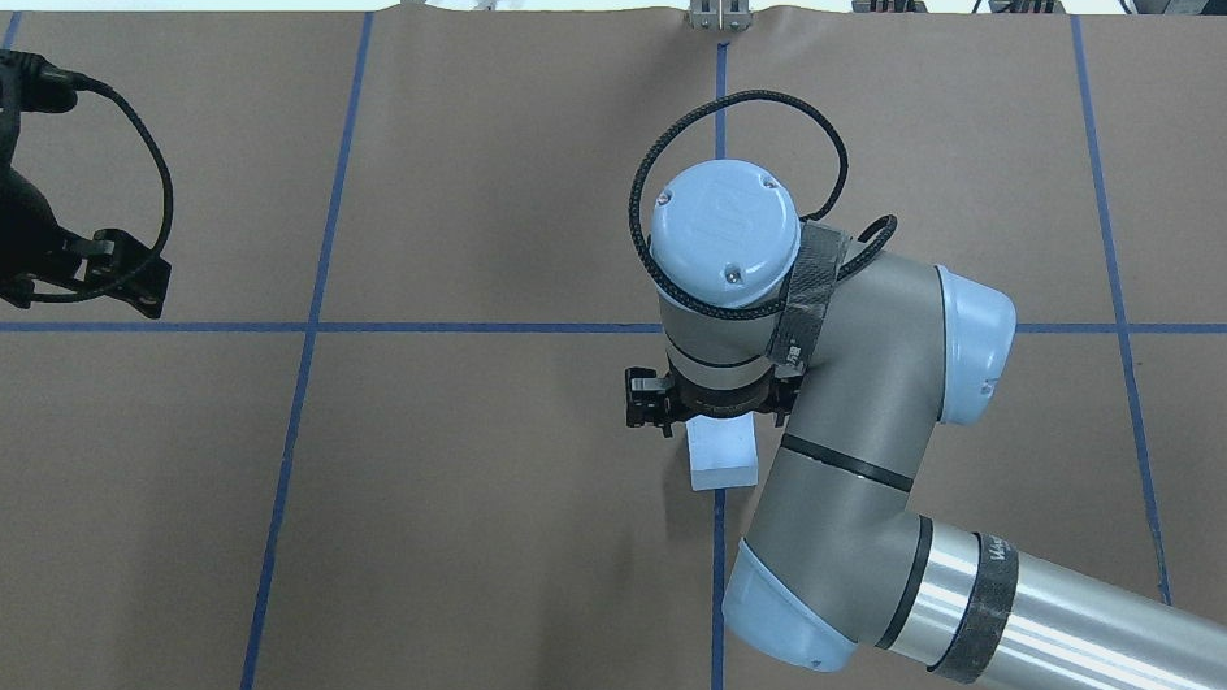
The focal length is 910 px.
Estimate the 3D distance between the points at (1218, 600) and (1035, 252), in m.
0.379
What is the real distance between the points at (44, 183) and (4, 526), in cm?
36.8
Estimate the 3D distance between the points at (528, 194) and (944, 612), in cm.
68.1
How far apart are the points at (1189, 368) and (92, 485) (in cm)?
104.0
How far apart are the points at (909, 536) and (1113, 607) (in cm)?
11.0
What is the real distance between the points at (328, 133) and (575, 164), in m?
0.267
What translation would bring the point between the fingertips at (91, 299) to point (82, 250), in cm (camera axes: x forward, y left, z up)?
-9.2, -6.0, 1.7
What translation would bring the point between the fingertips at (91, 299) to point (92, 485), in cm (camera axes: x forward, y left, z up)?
16.4, 11.6, -14.5
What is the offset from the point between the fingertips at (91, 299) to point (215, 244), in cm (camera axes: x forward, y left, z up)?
26.2, 6.1, 9.5
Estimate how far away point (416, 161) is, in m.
0.964
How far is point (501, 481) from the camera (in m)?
0.845
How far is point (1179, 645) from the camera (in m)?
0.460
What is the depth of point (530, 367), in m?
0.885
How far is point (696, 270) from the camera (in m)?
0.442
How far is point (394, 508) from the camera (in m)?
0.829
